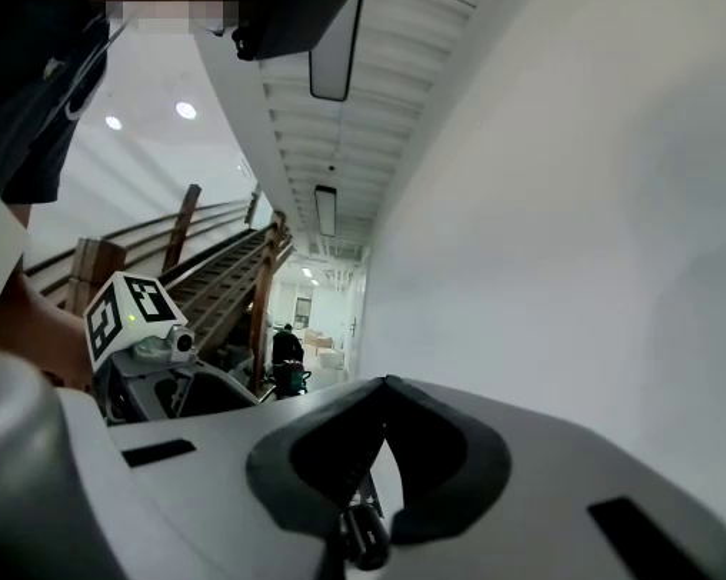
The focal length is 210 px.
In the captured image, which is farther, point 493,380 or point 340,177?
point 340,177

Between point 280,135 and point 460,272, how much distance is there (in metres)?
1.767

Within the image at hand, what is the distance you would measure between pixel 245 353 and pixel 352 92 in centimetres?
234.4

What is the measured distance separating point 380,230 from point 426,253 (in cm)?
134.3

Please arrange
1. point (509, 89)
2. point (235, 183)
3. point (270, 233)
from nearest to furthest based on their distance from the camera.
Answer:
point (509, 89) → point (270, 233) → point (235, 183)

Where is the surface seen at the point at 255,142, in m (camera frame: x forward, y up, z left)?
(1.361, 1.097, 0.853)

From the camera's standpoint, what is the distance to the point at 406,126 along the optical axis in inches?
49.43

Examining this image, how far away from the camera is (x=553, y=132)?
25.8 cm

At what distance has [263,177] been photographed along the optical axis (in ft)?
5.919

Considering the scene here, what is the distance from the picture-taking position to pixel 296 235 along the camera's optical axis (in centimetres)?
328.6

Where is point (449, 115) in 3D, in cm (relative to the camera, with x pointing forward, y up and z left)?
(73.7, 78.7, -37.0)

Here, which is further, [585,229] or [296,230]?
[296,230]

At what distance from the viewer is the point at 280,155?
66.36 inches

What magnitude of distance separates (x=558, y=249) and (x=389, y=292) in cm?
127.4

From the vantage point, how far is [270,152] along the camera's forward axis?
59.11 inches

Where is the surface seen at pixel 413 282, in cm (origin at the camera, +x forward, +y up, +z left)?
(106.1, 3.8, -25.5)

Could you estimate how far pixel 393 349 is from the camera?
1.274 meters

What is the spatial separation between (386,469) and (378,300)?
49.62 inches

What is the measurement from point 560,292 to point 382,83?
1439mm

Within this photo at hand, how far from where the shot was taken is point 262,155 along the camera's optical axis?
1510 mm

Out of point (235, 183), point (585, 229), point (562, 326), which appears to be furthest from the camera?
point (235, 183)

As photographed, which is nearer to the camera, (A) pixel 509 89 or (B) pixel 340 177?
(A) pixel 509 89

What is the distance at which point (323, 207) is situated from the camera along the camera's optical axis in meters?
2.003
